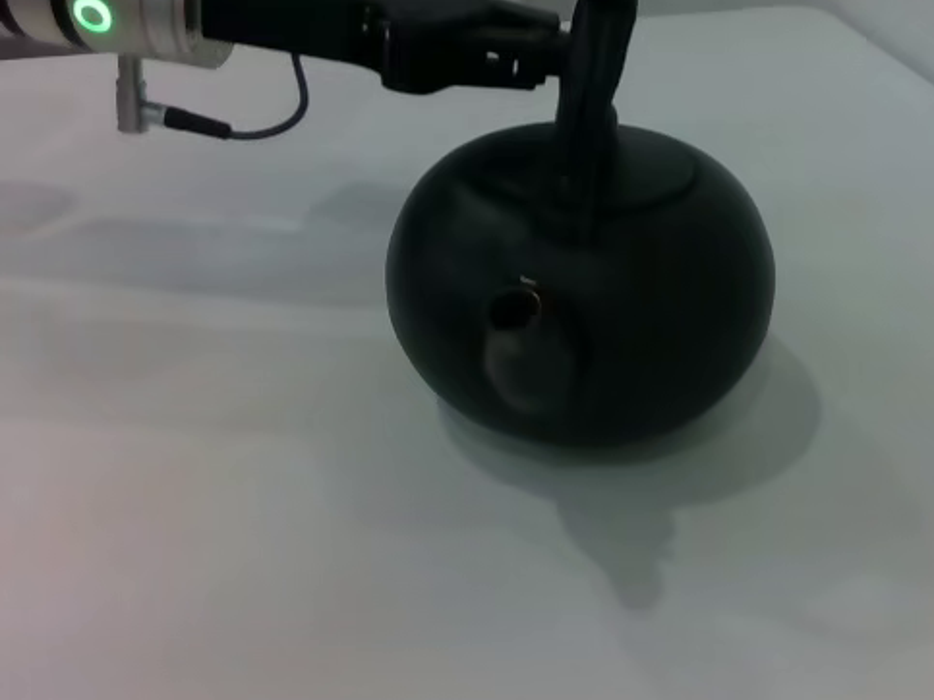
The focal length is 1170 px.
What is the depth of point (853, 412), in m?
0.40
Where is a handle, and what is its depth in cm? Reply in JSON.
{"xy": [600, 41], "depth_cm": 30.8}
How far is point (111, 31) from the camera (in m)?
0.37
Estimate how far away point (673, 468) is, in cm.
37.0
